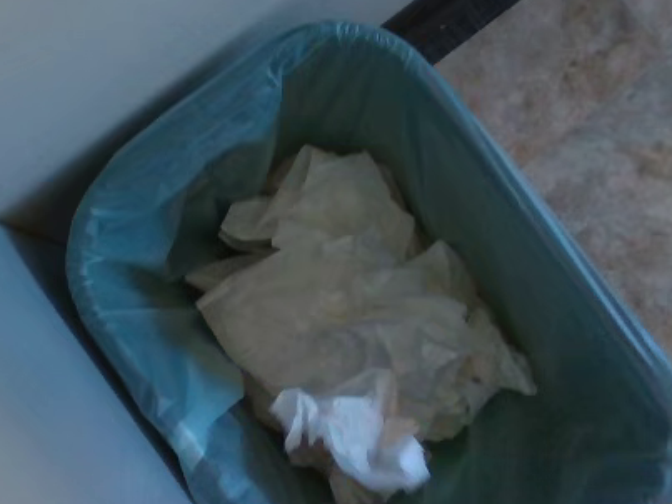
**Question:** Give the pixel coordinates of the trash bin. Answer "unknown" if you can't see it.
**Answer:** (599,311)

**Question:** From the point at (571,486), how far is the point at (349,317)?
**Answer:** 183 millimeters

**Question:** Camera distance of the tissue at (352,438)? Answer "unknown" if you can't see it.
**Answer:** 688 millimeters

